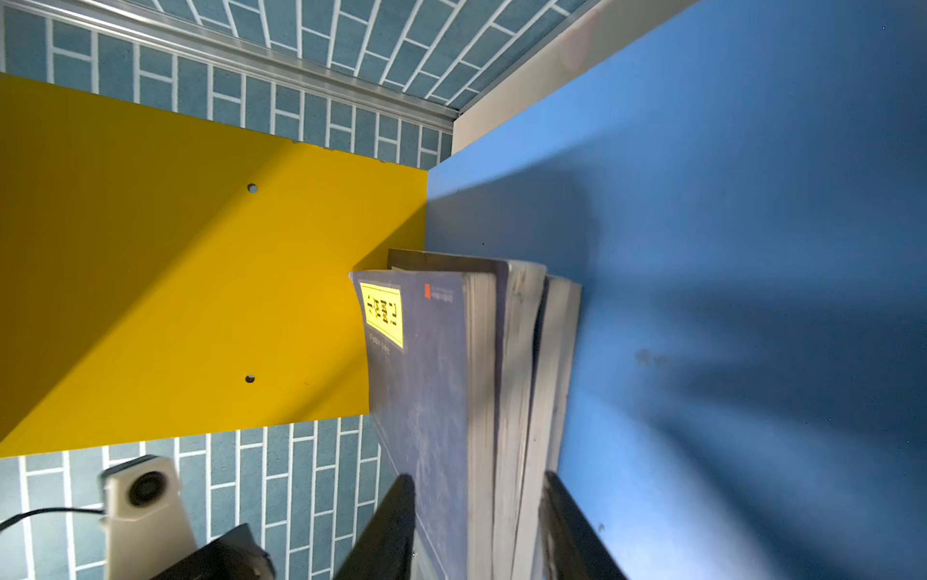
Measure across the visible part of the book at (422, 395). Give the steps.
Real size ≈ 12.5 cm
Edge pixels: (422, 546), (423, 271)
Apparent size = √((423 − 422)² + (546 − 271)²) = 275 px
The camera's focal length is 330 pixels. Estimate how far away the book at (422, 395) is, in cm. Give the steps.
Depth = focal length × real size / apparent size = 330 × 12.5 / 275 = 15.0 cm
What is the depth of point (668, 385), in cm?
9.4
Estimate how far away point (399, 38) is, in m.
0.43
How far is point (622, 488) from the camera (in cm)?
10.7
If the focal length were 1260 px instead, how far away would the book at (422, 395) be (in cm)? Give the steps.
Depth = focal length × real size / apparent size = 1260 × 12.5 / 275 = 57.3 cm
